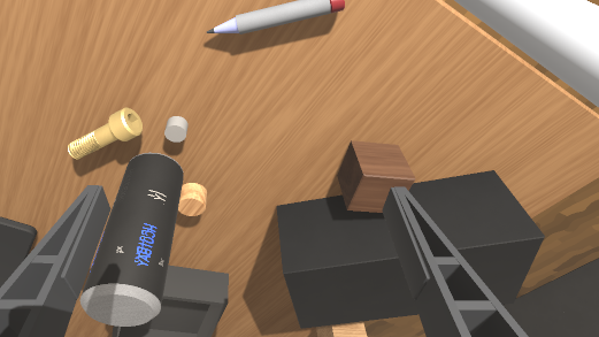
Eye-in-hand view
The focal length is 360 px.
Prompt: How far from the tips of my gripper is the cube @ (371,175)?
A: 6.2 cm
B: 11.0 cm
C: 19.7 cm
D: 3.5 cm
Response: C

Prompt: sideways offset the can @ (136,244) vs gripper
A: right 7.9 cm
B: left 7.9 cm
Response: B

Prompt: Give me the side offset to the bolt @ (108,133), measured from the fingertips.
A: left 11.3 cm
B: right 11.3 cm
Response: A

